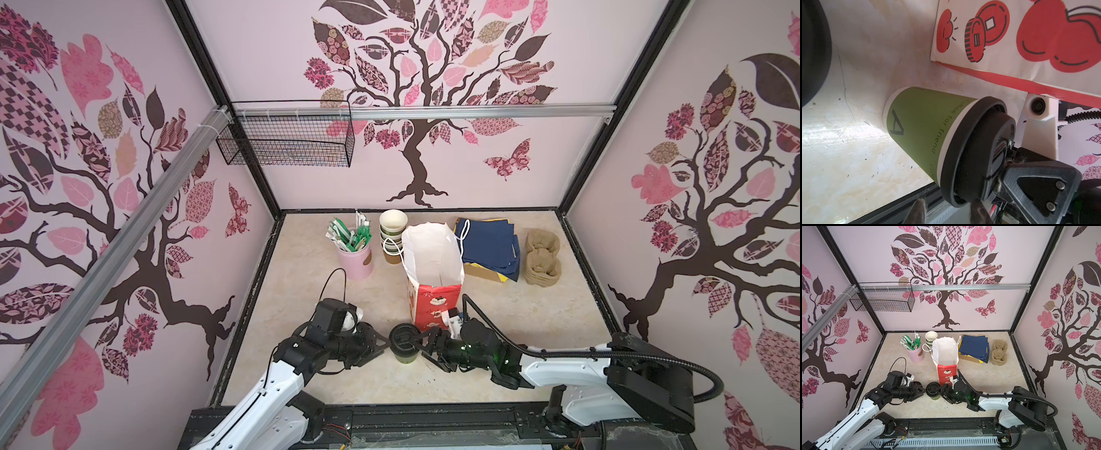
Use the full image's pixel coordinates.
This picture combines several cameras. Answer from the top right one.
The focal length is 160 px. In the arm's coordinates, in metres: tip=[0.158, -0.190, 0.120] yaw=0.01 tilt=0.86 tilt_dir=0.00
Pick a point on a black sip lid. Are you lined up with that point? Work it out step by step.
Black sip lid: at (972, 151)
Going straight down, the gripper lands at: (859, 138)
Offset right in the picture ~ 0.027 m
Offset up in the picture ~ 0.025 m (as if seen from straight overhead; perspective puts the point's pixel below the landing spot)
Picture right, in the arm's axes = (cos(yaw), sin(yaw)) = (cos(0.01), sin(0.01)) = (1.000, 0.010)
Picture up, in the arm's axes = (-sin(yaw), cos(yaw)) = (-0.010, 1.000)
Move = offset right * picture right + offset up * picture up = 0.027 * (1.000, 0.010) + 0.025 * (-0.010, 1.000) = (0.027, 0.025) m
Goal = tip + move = (0.158, -0.190) + (0.027, 0.025) = (0.185, -0.165) m
Distance to move = sqrt(0.027**2 + 0.025**2) = 0.037 m
Lined up (within 0.02 m)? 0.037 >= 0.02, so no
